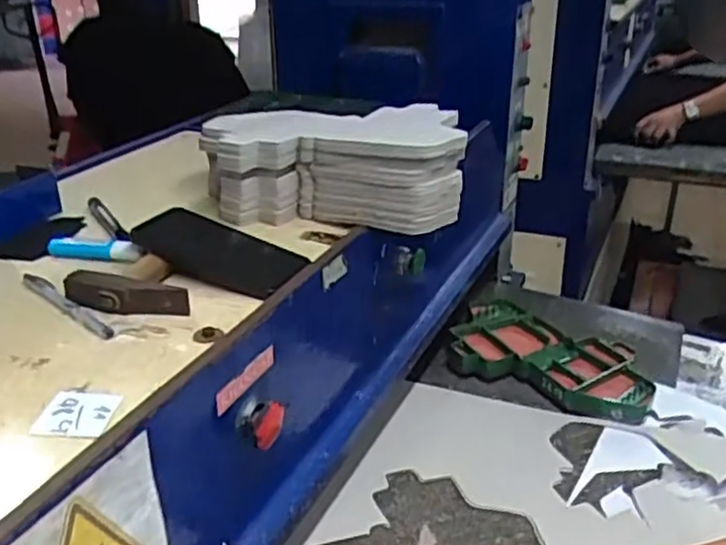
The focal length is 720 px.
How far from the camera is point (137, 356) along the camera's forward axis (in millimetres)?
531

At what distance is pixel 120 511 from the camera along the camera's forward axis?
0.450 meters

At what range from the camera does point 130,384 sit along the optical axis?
1.631ft

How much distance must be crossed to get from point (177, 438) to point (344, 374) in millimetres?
330

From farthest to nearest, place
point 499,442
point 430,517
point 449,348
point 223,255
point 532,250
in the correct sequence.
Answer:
point 532,250, point 449,348, point 499,442, point 430,517, point 223,255

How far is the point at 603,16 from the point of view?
1.906 metres

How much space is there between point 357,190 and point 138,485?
0.367m

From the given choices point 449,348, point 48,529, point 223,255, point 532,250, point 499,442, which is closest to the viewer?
point 48,529

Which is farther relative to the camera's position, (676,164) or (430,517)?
(676,164)

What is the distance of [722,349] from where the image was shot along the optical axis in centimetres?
116.8

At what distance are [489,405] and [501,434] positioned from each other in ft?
0.190

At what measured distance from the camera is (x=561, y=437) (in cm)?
92.6

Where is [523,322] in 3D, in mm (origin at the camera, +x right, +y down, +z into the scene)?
(248, 77, 1123)

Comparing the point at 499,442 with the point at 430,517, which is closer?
the point at 430,517

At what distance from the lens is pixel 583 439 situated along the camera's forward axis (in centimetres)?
92.5

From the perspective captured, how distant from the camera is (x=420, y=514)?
0.806 metres

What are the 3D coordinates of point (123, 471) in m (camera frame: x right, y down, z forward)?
(-0.149, 0.124, 0.440)

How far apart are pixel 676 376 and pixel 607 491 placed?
1.061 feet

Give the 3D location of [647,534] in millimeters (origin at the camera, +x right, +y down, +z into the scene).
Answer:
(309, 285, 794)

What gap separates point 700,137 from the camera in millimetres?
2024

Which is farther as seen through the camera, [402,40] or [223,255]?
[402,40]

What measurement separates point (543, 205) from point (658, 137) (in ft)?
1.161

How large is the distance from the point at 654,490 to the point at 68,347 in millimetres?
674
